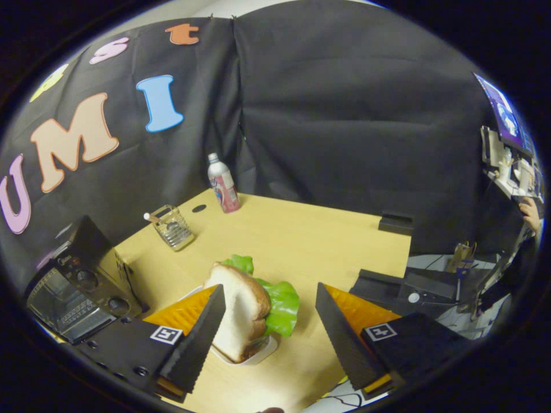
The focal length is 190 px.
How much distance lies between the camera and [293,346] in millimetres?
169

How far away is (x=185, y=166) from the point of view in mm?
719

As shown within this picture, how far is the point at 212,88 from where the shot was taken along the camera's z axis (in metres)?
0.702

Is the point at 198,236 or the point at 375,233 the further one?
the point at 198,236

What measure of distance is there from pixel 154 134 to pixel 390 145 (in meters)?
0.934

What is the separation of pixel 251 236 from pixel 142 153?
0.571m

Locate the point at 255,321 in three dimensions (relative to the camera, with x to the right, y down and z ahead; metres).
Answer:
(-0.016, 0.104, 0.121)

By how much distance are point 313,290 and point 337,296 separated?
16.1 centimetres

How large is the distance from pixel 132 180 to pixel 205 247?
469mm

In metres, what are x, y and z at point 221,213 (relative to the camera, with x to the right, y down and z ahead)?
(-0.158, 0.023, 0.538)

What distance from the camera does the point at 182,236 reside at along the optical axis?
0.404m

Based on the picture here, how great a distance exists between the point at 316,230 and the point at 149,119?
75.2 centimetres

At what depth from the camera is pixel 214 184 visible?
49.7 cm

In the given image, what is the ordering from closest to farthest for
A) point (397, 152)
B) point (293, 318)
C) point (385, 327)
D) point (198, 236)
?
point (385, 327) → point (293, 318) → point (198, 236) → point (397, 152)

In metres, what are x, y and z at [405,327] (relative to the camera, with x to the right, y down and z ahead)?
(0.063, 0.065, 0.054)

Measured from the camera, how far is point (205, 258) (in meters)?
0.354

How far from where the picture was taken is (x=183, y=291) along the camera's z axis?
0.272m

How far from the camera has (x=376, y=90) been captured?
0.510 metres

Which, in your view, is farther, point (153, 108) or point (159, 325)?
point (153, 108)

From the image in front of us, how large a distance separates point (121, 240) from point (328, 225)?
2.403 ft

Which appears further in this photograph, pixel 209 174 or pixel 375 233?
pixel 209 174

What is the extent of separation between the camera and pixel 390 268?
0.841ft

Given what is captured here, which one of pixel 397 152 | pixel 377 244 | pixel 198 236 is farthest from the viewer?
pixel 397 152
